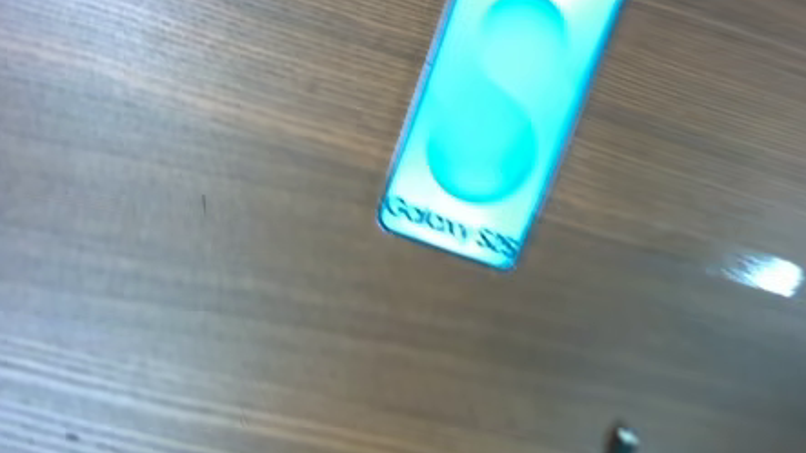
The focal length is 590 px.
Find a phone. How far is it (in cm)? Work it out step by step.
Location: (523, 31)
Edges: (425, 67), (573, 123)
Apparent span = √((573 − 425)² + (123 − 67)²) = 158 px
Actual span ≈ 7.2 cm
Depth = focal length × actual span ÷ apparent span = 590 × 7.2 ÷ 158 = 26.9 cm
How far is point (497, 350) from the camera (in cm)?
30.7
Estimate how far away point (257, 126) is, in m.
0.260
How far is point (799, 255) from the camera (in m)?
0.314
